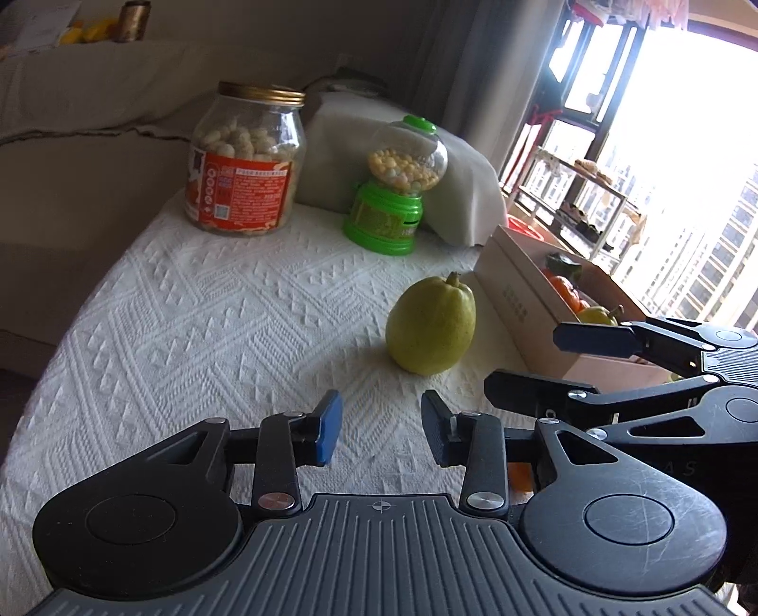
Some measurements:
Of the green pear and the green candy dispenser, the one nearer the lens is the green pear.
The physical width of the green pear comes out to 6 cm.
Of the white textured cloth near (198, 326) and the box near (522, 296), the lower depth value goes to the white textured cloth.
